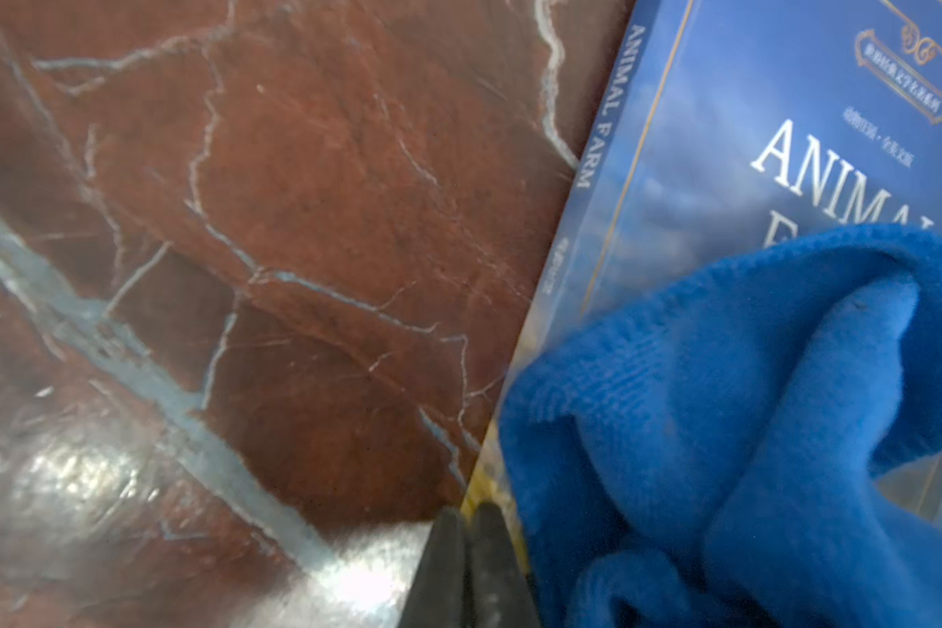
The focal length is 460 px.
Input: How long is a straight line from the fingertips to the book @ (811,100) in mm? No need to be exact.
Output: Approximately 125 mm.
